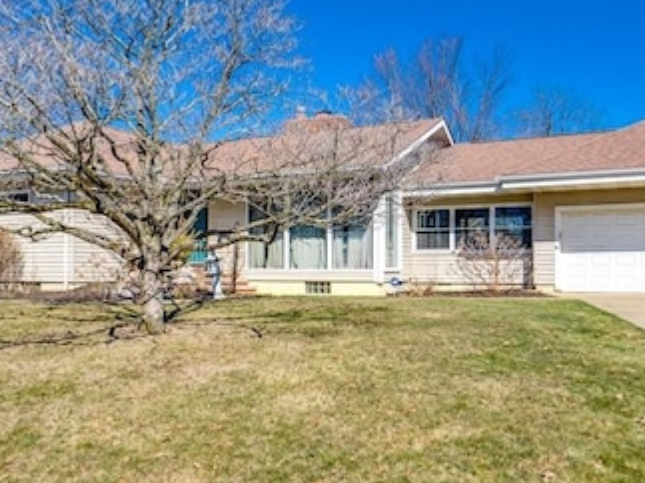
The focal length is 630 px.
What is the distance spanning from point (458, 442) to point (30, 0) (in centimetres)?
592

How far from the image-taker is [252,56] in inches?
284

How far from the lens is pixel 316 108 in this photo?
24.7 ft

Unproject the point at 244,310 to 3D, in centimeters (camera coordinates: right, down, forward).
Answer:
(-119, 106, 987)

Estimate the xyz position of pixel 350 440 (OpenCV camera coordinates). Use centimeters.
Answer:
(20, 137, 438)

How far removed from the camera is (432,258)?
1503 cm

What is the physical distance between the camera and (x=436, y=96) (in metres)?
29.9

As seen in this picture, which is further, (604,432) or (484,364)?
(484,364)

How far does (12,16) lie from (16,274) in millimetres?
11477

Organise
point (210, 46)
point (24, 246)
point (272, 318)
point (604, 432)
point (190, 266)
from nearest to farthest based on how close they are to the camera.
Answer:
point (604, 432) < point (210, 46) < point (272, 318) < point (190, 266) < point (24, 246)

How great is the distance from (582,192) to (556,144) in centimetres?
282

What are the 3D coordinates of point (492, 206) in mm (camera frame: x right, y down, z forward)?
(3964, -820, 14527)

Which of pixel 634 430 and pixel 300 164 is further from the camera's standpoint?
pixel 300 164

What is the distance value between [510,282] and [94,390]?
10557mm

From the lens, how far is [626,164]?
13.0 metres

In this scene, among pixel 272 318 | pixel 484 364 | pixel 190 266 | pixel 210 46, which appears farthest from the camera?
pixel 190 266

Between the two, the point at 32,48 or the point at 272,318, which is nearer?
the point at 32,48

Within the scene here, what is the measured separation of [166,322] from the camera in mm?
8434

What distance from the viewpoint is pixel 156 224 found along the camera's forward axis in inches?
283

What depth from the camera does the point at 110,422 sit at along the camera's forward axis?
4936mm

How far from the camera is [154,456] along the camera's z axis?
436cm

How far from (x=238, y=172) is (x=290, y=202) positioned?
2.87 ft

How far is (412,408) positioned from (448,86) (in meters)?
27.3
